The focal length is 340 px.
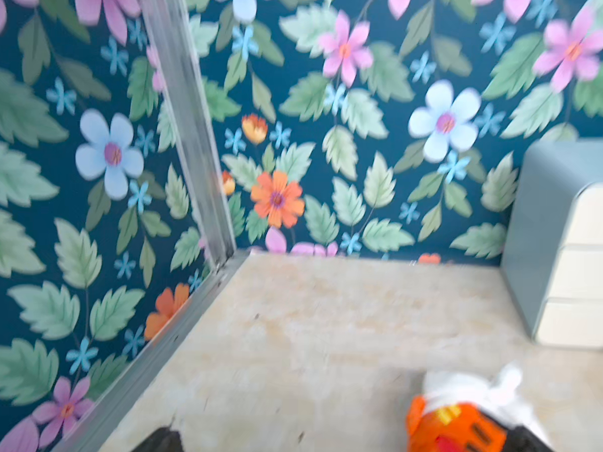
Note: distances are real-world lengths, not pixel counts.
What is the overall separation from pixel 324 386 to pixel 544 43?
41.3 cm

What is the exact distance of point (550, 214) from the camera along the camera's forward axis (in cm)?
29.5

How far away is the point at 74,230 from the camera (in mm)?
380

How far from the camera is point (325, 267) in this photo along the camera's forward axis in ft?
1.701

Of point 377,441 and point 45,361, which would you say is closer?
point 377,441

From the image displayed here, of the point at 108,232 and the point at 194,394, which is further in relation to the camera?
the point at 108,232

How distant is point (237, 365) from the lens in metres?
0.359

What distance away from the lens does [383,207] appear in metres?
0.488

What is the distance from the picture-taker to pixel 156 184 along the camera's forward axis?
47.3 centimetres

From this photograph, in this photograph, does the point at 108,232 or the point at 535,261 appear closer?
the point at 535,261

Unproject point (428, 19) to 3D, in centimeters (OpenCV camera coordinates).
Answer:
(14.3, -21.5, 37.5)

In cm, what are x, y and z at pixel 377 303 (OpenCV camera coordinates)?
(9.9, 9.5, 41.9)

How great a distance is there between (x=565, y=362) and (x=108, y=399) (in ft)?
1.540

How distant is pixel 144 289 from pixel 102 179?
132mm

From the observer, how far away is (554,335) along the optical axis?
29.9 cm

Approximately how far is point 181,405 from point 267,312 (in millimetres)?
140

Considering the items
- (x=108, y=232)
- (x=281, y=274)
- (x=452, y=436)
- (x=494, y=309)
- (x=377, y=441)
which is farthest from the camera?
(x=281, y=274)

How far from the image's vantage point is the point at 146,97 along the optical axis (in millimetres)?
451

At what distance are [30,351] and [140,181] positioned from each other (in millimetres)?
204

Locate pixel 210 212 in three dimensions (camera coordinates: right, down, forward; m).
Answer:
(-0.138, -0.017, 0.556)

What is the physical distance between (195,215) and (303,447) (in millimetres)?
361

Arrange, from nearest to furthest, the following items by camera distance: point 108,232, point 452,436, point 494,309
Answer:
1. point 452,436
2. point 494,309
3. point 108,232

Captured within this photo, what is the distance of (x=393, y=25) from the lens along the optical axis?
1.272 ft
